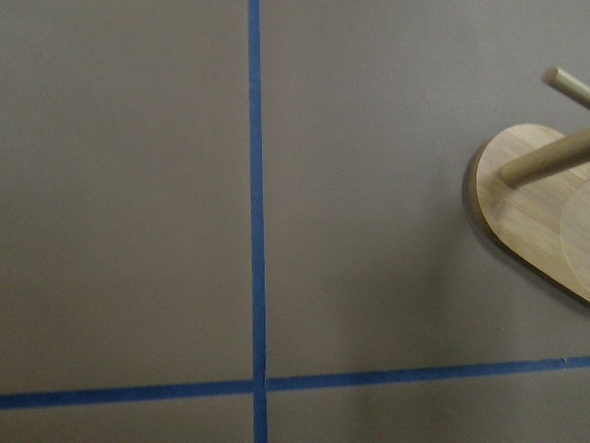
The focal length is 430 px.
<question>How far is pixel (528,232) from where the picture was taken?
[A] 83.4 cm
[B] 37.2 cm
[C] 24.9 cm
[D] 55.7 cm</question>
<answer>[B]</answer>
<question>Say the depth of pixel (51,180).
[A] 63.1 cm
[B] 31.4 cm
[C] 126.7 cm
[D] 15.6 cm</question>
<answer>[B]</answer>
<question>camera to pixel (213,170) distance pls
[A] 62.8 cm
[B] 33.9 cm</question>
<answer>[B]</answer>
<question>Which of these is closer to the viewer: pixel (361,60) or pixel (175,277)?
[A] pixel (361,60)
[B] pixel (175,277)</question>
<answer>[B]</answer>
